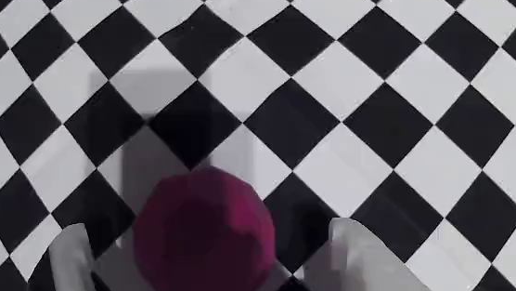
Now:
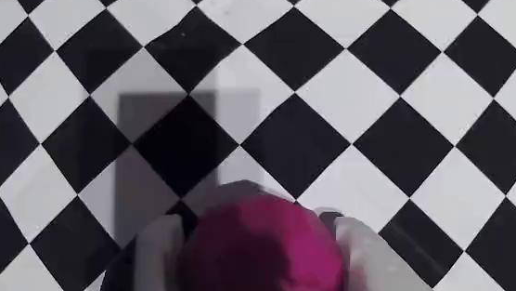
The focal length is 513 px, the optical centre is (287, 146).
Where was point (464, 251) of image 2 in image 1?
[444, 218]
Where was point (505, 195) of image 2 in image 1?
[481, 169]
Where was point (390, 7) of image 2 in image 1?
[376, 4]
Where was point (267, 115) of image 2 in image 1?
[267, 97]
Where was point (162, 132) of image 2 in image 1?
[174, 112]
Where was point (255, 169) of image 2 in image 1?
[256, 144]
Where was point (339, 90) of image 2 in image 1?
[330, 76]
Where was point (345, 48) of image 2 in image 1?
[335, 40]
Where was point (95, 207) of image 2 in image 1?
[111, 179]
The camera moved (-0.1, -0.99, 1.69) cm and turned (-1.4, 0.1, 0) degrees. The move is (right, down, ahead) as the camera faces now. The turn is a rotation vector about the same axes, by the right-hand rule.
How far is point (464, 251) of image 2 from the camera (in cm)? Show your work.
Same point in image 1: (444, 218)
Lens distortion: too large to triangulate
Depth ≈ 12.1 cm
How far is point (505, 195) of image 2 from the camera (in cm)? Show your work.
Same point in image 1: (481, 169)
Lens distortion: too large to triangulate
Depth ≈ 12.6 cm
